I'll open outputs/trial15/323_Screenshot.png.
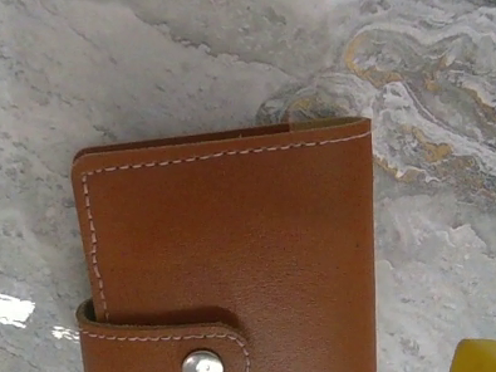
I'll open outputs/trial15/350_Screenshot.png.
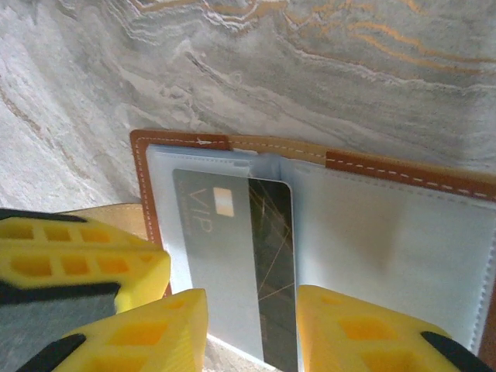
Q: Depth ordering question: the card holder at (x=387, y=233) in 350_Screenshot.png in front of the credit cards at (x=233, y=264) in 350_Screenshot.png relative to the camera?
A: Yes.
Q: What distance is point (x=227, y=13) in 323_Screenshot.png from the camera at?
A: About 0.126m.
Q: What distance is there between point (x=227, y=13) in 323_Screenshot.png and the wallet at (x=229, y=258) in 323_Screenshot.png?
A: About 0.062m.
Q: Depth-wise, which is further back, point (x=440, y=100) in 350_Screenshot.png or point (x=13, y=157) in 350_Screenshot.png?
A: Point (x=13, y=157) in 350_Screenshot.png sits farther back.
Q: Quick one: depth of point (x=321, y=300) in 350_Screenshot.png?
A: It's 0.080m away.
